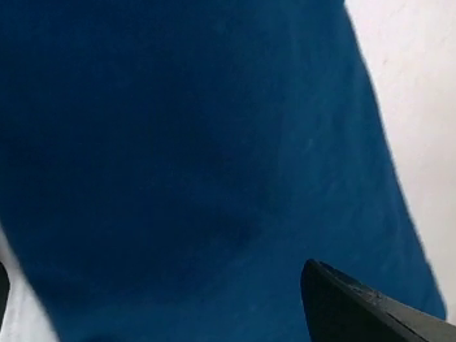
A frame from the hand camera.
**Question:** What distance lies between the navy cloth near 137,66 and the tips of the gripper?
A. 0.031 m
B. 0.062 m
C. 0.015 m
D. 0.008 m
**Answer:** B

